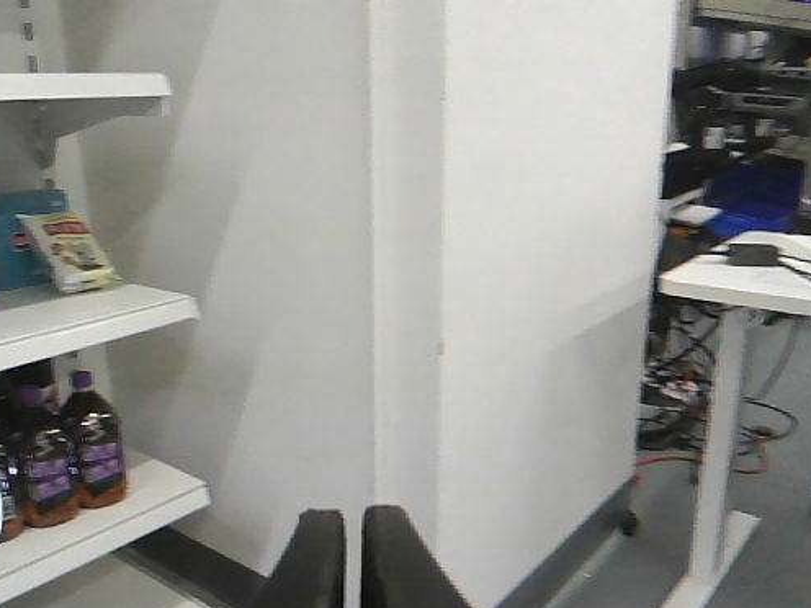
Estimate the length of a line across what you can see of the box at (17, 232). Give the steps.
Real size ≈ 14.5 cm
Edges: (14, 194), (22, 287)
Size in the image = √((22 - 14)² + (287 - 194)²) = 93 px
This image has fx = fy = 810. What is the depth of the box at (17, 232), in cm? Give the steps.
Depth = focal length × real size / size in the image = 810 × 14.5 / 93 = 126.3 cm
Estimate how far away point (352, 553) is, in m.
1.323
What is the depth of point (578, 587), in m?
1.749
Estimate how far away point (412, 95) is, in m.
1.083
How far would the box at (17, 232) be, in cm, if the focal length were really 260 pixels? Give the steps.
Depth = focal length × real size / size in the image = 260 × 14.5 / 93 = 40.5 cm
